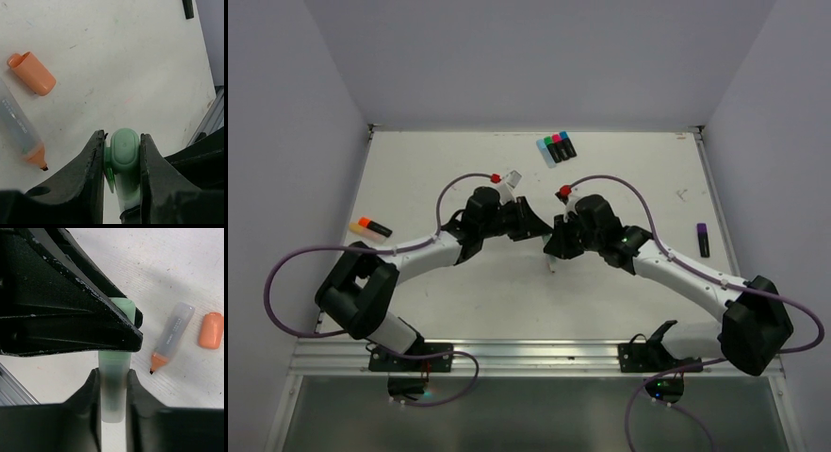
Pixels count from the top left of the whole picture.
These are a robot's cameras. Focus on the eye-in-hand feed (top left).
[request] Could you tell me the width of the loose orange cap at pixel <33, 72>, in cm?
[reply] 2.4 centimeters
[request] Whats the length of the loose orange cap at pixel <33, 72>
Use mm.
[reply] 46 millimeters
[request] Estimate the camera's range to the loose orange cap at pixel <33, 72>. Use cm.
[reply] 23.5 centimeters
